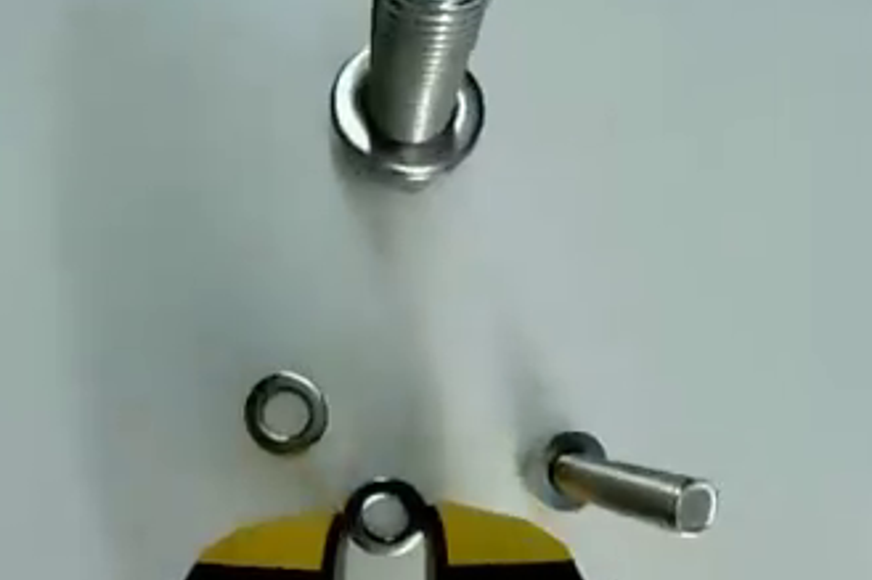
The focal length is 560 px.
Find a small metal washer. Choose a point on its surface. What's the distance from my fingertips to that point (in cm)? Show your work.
Where the fingertips would meet: at (403, 493), depth ≈ 12.8 cm
Small metal washer: at (282, 382), depth ≈ 13.0 cm
Ahead = object depth - fingertip depth = 13.0 - 12.8 = 0.2 cm
Right of the fingertips ≈ -2.9 cm
Down from the fingertips ≈ -2.7 cm
Straight-line distance = √(ahead² + right² + down²) = √(0.2² + (-2.9)² + (-2.7)²) = 4.0 cm
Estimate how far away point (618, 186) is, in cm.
14.2
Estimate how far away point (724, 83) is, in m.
0.151
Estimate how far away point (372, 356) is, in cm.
13.2
